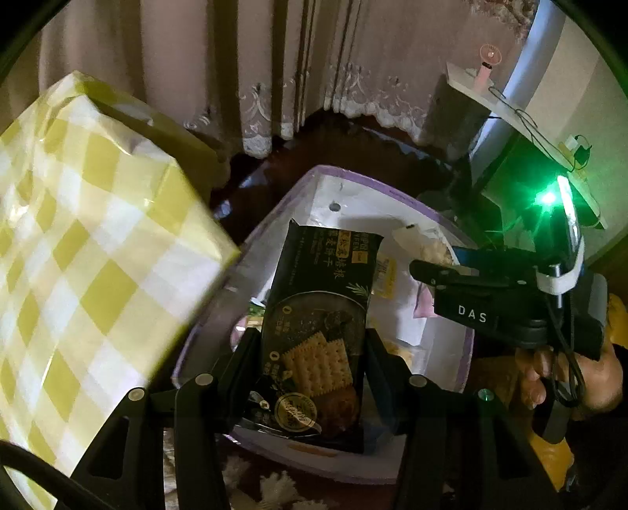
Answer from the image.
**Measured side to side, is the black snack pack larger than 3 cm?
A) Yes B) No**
A

